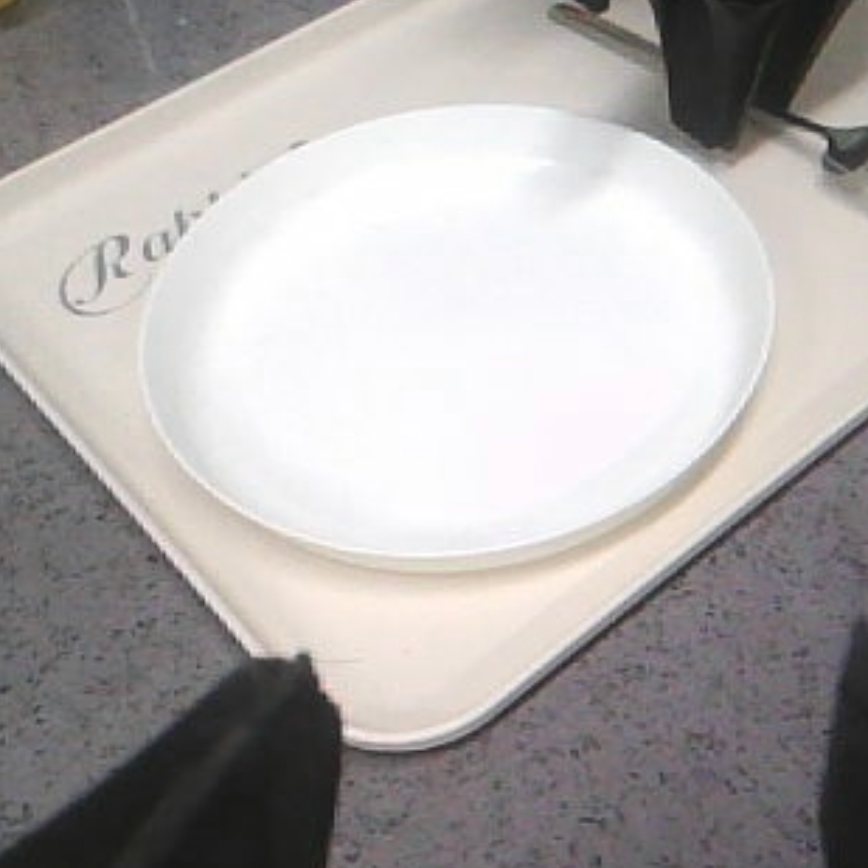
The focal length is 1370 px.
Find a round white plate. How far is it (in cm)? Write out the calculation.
Pixel: (456, 332)
Endpoints: (144, 335), (768, 335)
Size in pixels = 768 − 144 = 624 px
Real size ≈ 18.0 cm
Depth = focal length × real size / size in pixels = 1370 × 18.0 / 624 = 39.5 cm
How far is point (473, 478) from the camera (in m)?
0.378
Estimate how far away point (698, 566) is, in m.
0.362
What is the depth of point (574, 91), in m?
0.495
